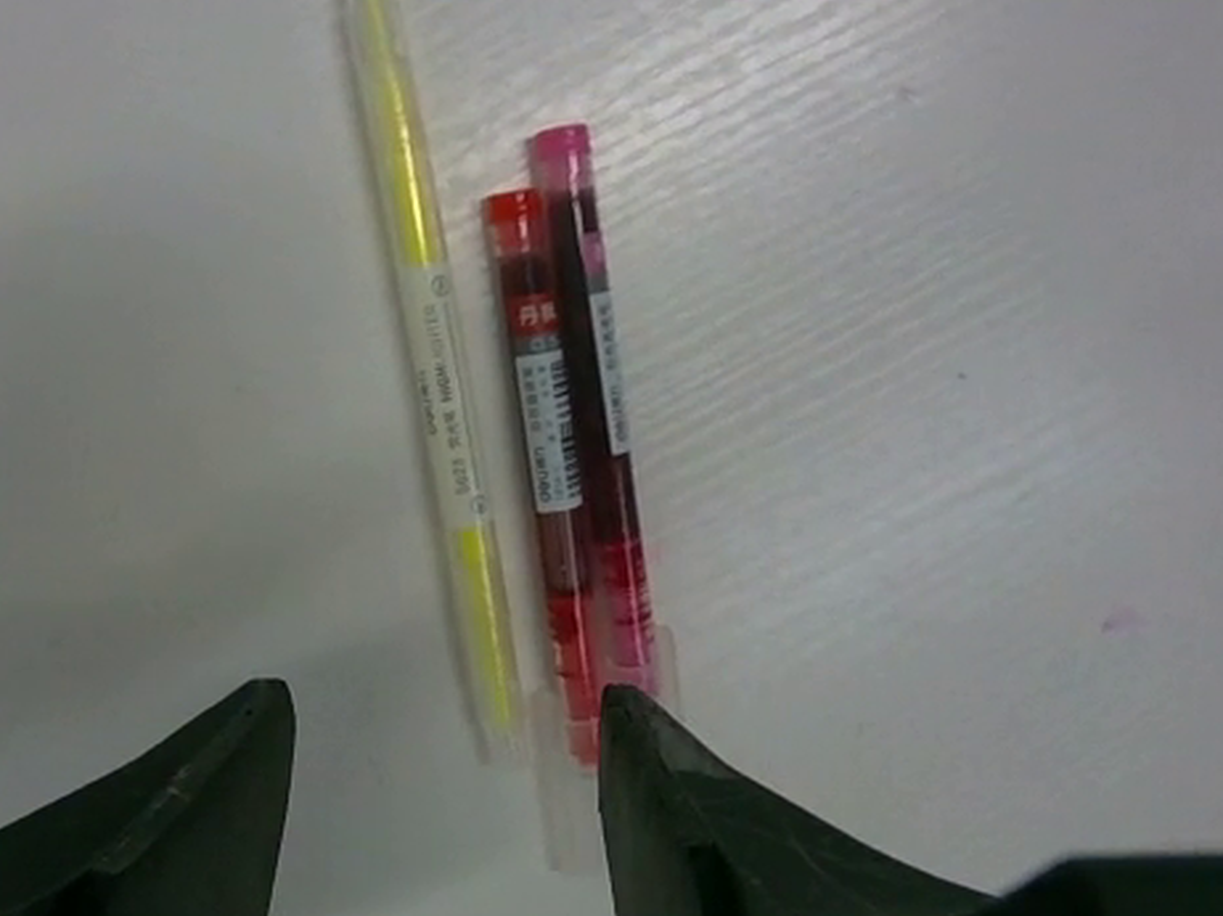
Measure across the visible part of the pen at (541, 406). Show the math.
Actual size ≈ 11.2 cm
Edges: (510, 191), (593, 762)
Size in the image = sqrt((593 - 510)^2 + (762 - 191)^2) = 577 px
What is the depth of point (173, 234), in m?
0.180
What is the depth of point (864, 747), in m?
0.227
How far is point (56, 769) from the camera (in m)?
0.205
